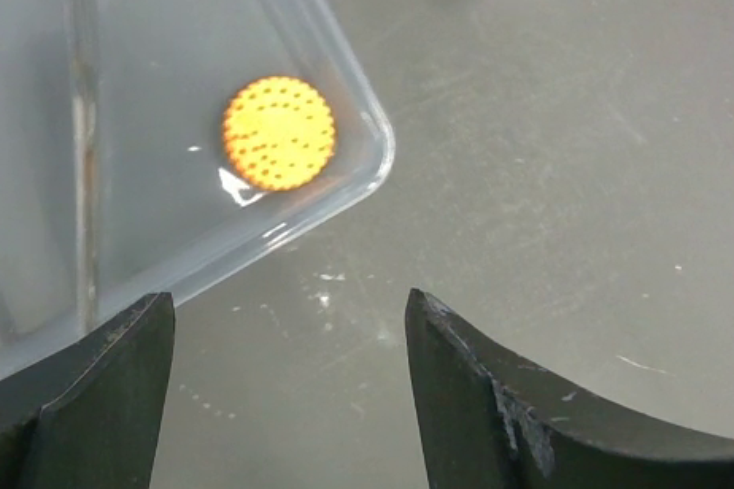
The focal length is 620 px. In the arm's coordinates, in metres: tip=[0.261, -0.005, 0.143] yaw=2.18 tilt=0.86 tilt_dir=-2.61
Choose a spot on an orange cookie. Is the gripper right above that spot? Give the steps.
Orange cookie: pixel (280, 124)
Where the gripper would land: (265, 269)
Error right in the image: about 0.006 m
Error up in the image: about 0.063 m
Image right, in the arm's axes = (cos(yaw), sin(yaw)) = (cos(2.18), sin(2.18)) = (-0.572, 0.820)
Image up, in the arm's axes = (-sin(yaw), cos(yaw)) = (-0.820, -0.572)
Move = error right * image right + error up * image up = 0.006 * (-0.572, 0.820) + 0.063 * (-0.820, -0.572) = (-0.055, -0.031) m
Target = tip + move = (0.261, -0.005) + (-0.055, -0.031) = (0.206, -0.036) m
Length of the move = sqrt((-0.055)^2 + (-0.031)^2) = 0.063 m
Lined up (within 0.02 m)? 0.063 >= 0.02, so no
